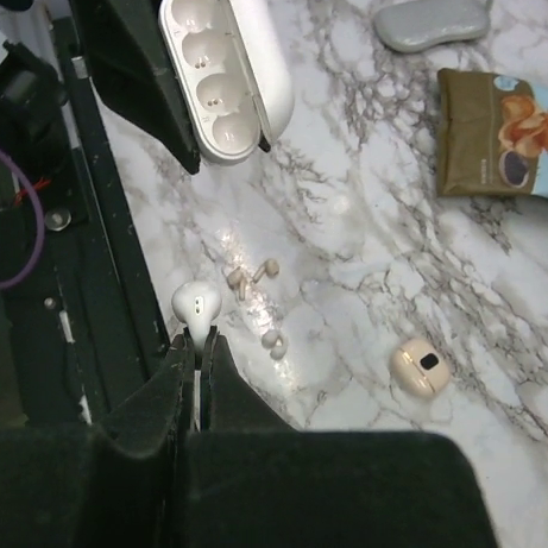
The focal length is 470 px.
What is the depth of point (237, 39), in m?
0.17
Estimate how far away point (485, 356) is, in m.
0.46
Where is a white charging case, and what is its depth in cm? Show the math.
Location: (221, 39)
Endpoints: (181, 84), (280, 52)
Span in pixels = √((280 - 181)² + (84 - 52)²) = 104 px
Real span ≈ 3.8 cm
Distance from the camera = focal length × real span / span in pixels = 470 × 3.8 / 104 = 17.2 cm
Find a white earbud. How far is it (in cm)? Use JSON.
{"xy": [197, 301], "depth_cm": 14.2}
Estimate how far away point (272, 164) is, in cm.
56.1
